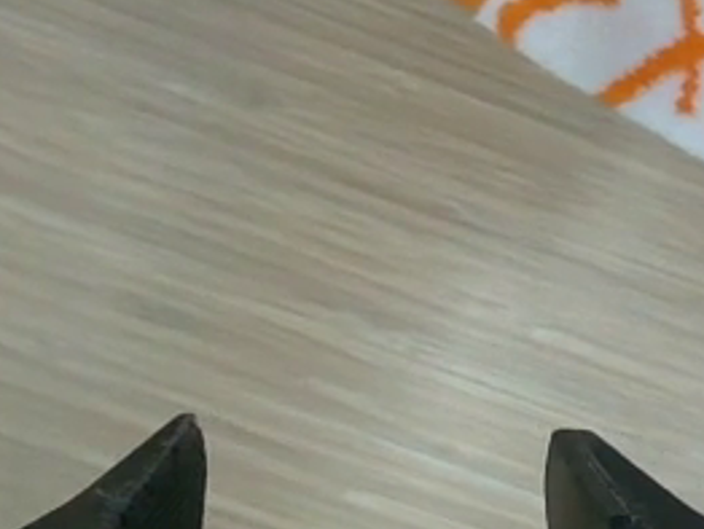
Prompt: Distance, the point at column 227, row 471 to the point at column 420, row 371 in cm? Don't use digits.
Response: seven centimetres

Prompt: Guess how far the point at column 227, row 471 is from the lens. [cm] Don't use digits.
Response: thirty-two centimetres

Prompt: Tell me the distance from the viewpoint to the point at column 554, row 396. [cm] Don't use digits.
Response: thirty centimetres

